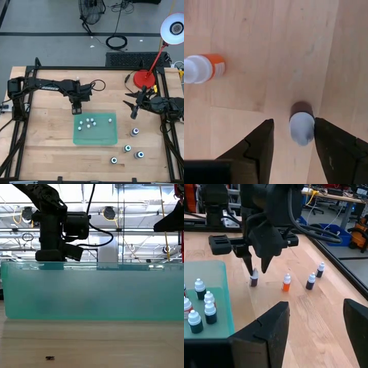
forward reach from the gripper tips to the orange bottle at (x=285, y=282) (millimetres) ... 277
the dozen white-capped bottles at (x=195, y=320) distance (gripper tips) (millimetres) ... 249
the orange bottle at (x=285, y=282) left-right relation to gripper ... left
